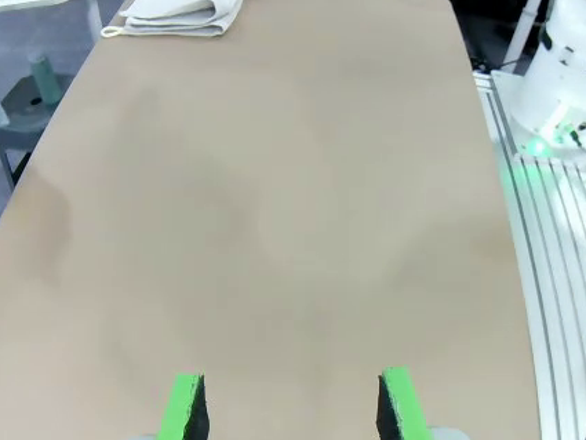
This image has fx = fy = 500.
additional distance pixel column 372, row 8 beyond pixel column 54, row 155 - 0.238 m
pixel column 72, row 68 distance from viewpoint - 2.133 m
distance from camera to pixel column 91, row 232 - 0.518 m
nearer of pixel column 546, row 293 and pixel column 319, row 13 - Pixel column 546, row 293
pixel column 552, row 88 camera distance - 0.775 m
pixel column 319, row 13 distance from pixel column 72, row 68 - 1.748 m
